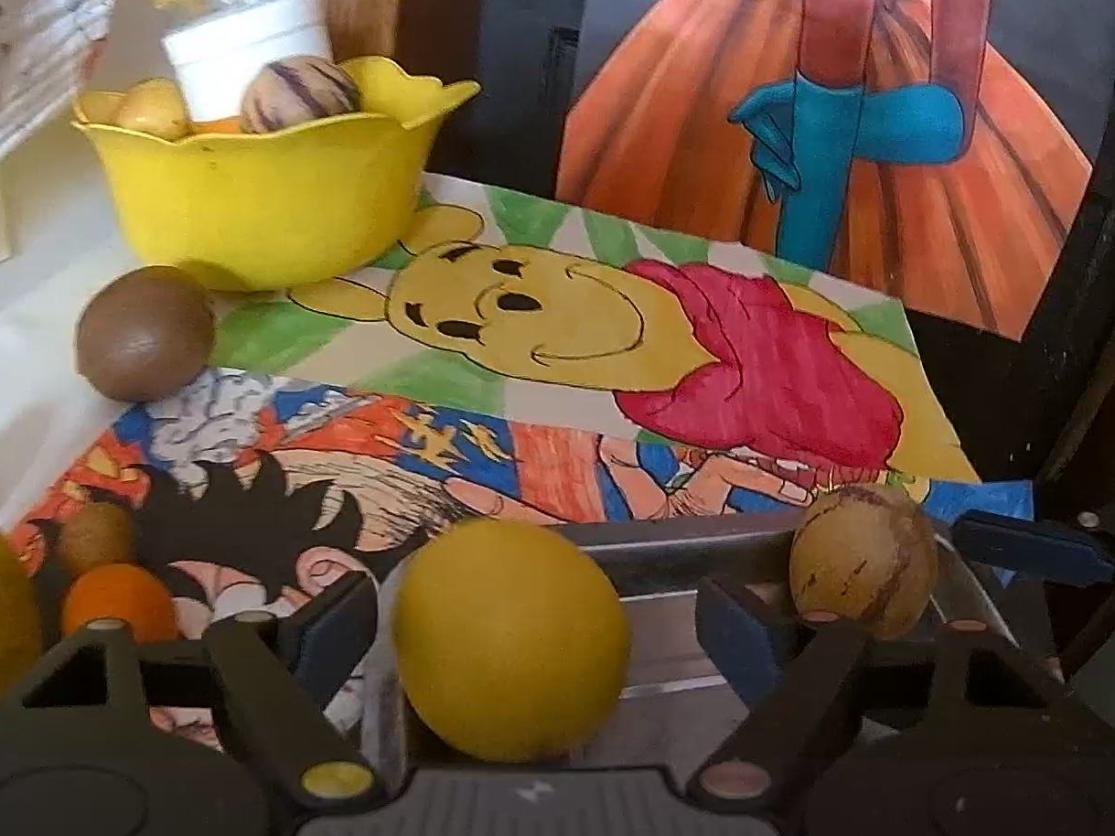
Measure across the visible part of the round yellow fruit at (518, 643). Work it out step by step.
Real span ≈ 5.3 cm
Endpoints: (393, 627), (628, 657)
Span in the image = √((628 - 393)² + (657 - 627)²) = 237 px
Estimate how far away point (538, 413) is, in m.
0.269
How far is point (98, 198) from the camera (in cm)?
34.4
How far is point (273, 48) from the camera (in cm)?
25.3
